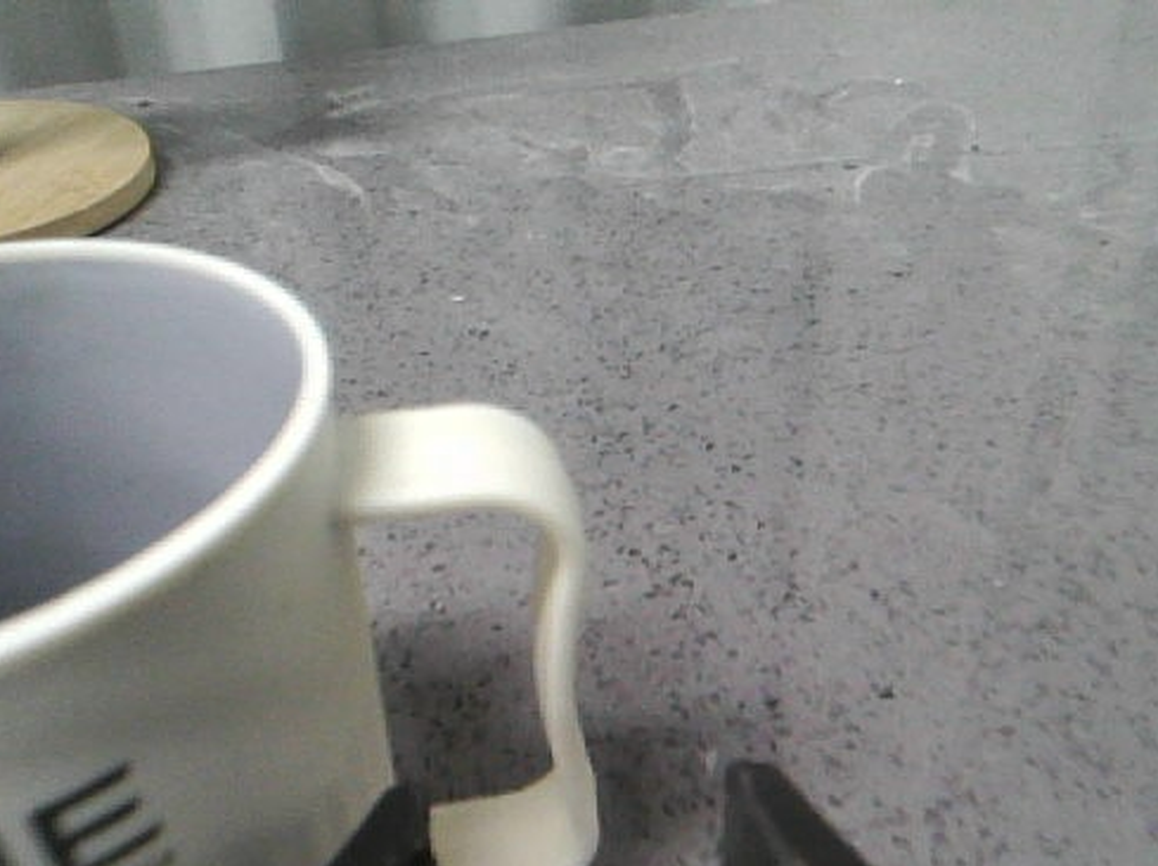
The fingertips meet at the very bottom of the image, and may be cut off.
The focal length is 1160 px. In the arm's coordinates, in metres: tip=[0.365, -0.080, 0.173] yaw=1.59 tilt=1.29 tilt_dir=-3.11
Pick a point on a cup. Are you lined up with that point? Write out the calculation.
Cup: at (100, 734)
Spot straight below the gripper: below the picture
Gap right in the picture ≈ -0.040 m
Gap up in the picture ≈ -0.005 m, ignoring height (the point only appears above the landing spot because of the viewpoint)
Picture right, in the arm's axes = (cos(yaw), sin(yaw)) = (cos(1.59), sin(1.59)) = (-0.019, 1.000)
Picture up, in the arm's axes = (-sin(yaw), cos(yaw)) = (-1.000, -0.019)
Move = gap right × picture right + gap up × picture up = -0.040 × (-0.019, 1.000) + (-0.005) × (-1.000, -0.019) = (0.006, -0.040) m
Goal = tip + move = (0.365, -0.080) + (0.006, -0.040) = (0.371, -0.120) m
Distance to move = √(0.006² + (-0.040)²) = 0.040 m
Lined up (within 0.02 m)? 0.040 ≥ 0.02, so no
